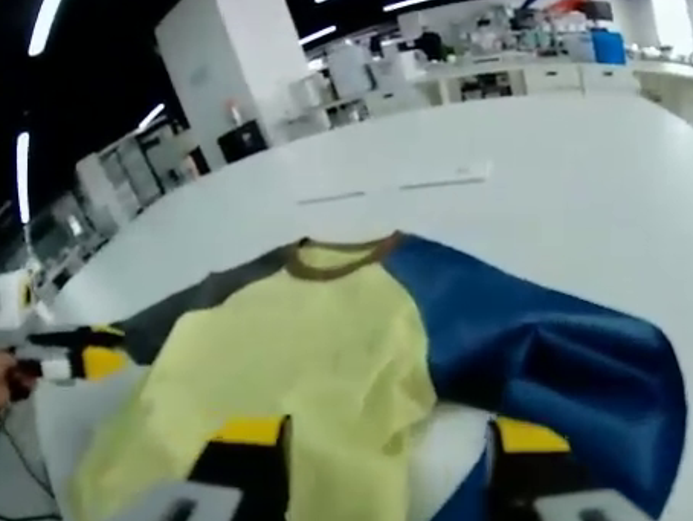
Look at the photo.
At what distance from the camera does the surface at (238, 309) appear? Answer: 32.1 cm
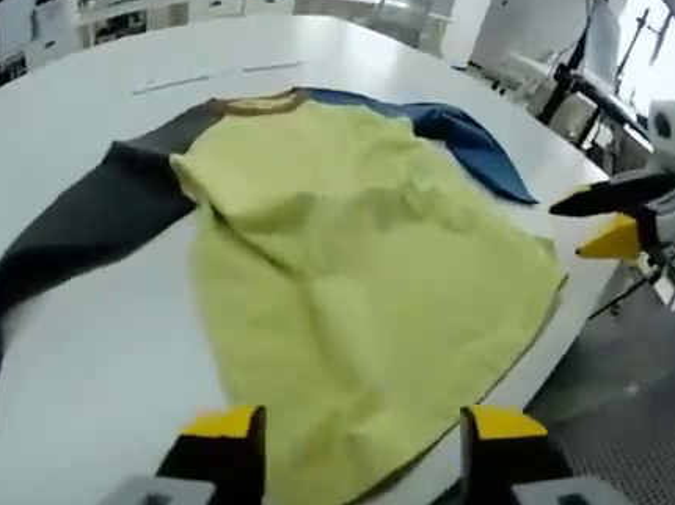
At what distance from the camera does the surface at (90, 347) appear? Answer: 16.1 cm
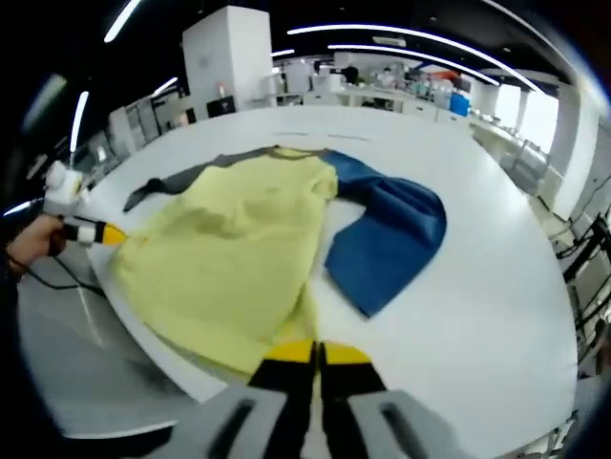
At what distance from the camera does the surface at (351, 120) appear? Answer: 61.9 cm
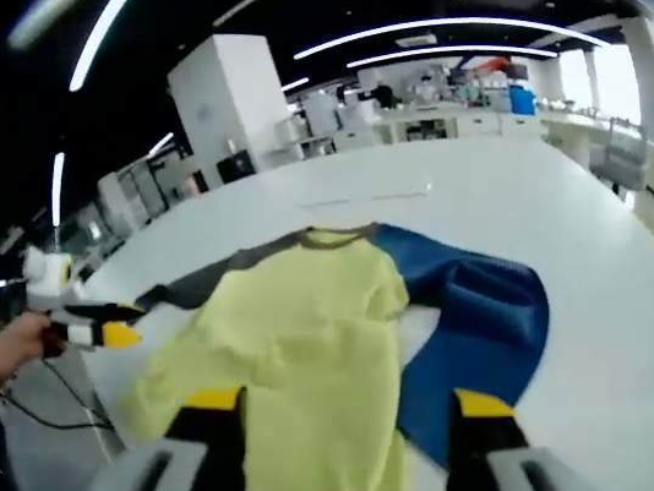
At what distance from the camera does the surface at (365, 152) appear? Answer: 101.1 cm
